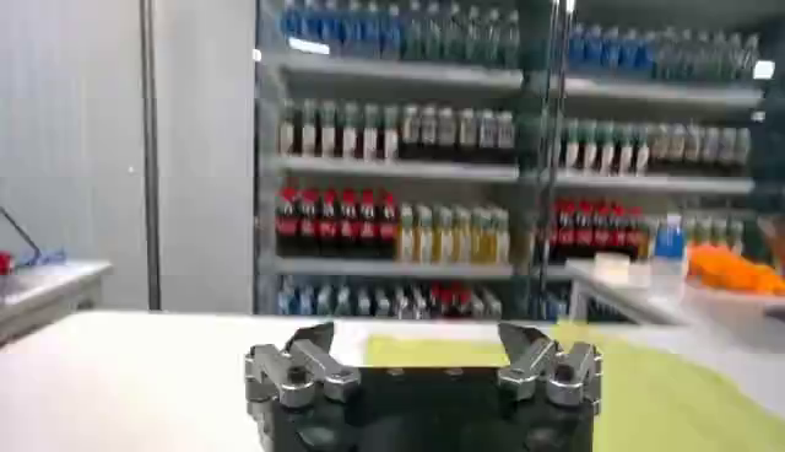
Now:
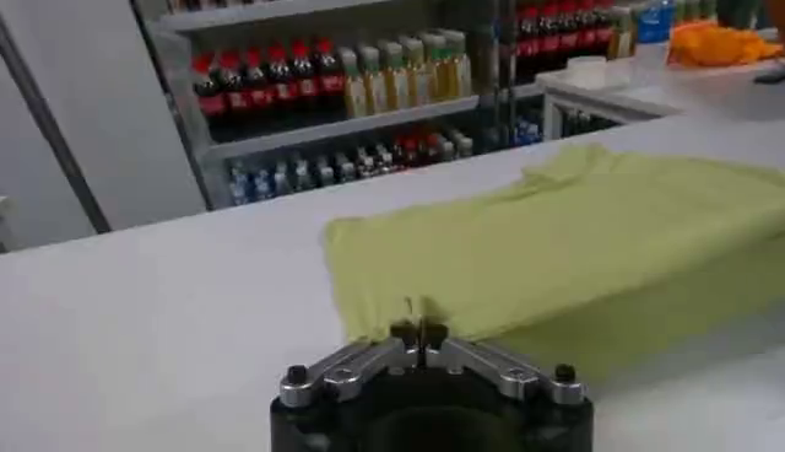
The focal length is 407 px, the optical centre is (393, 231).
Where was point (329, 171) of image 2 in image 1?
[366, 303]
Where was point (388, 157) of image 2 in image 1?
[422, 304]
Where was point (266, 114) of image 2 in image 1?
[328, 244]
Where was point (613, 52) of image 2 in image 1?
[642, 256]
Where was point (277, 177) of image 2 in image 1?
[320, 298]
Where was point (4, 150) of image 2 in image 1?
[110, 223]
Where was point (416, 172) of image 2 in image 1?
[445, 322]
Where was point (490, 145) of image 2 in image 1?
[519, 314]
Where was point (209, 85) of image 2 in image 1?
[288, 210]
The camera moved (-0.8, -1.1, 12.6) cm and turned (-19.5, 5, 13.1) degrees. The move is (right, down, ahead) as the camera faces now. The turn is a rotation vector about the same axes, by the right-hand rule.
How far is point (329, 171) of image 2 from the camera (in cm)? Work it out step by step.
Same point in image 1: (366, 303)
Lens distortion: small
Corrected for the turn = (366, 303) rotated by (19.5, -5, -13.1) degrees = (331, 173)
Shift in x = 331 - 329 = 2 px, too small to triangulate
Estimated depth ≈ 136.7 cm
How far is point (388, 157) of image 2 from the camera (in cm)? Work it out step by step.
Same point in image 1: (422, 304)
Lens distortion: small
Corrected for the turn = (422, 304) rotated by (19.5, -5, -13.1) degrees = (386, 161)
Shift in y = 161 - 157 = 4 px, too small to triangulate
Estimated depth ≈ 138.6 cm
